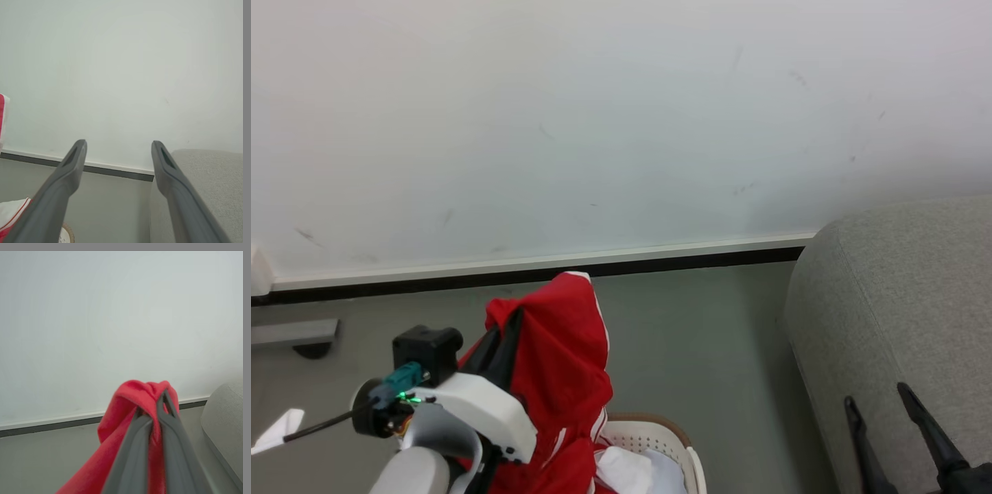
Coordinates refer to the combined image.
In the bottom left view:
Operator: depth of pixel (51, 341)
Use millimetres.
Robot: 626 millimetres, roughly.
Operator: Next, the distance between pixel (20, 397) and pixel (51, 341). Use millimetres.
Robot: 273 millimetres
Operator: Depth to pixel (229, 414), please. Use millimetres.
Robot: Around 503 millimetres.
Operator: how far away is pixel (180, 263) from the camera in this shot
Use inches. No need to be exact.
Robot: Pixel (180, 263) sits about 22 inches away.
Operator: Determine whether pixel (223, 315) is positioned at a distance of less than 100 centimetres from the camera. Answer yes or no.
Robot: Yes.
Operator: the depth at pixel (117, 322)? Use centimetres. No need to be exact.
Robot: Pixel (117, 322) sits about 63 centimetres away.
